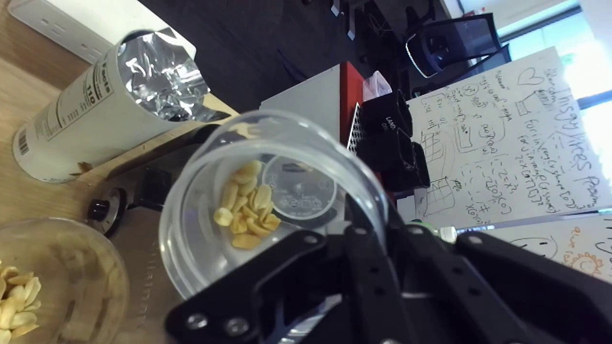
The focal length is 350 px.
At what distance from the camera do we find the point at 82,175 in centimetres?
36.9

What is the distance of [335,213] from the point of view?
0.556 feet

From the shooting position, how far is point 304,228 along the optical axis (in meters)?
0.173

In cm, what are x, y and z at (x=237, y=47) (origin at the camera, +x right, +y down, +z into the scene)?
(-37.7, -68.8, 195.0)

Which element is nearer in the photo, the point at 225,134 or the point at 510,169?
the point at 225,134

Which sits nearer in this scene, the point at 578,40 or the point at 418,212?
the point at 418,212

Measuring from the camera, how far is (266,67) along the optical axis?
2.128 m

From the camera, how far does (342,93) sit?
1593 millimetres

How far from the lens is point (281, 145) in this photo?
15.2 cm

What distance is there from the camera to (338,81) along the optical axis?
163.7cm

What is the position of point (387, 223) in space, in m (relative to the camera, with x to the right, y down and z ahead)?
(0.033, 0.021, 0.141)

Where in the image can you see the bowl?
(300, 188)

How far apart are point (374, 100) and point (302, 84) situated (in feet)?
1.405

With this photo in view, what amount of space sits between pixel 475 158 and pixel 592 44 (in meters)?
3.272

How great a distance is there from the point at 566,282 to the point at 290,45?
2.491 metres

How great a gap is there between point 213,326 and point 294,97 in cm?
176.0

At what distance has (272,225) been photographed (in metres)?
0.173

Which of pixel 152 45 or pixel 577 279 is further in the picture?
pixel 152 45
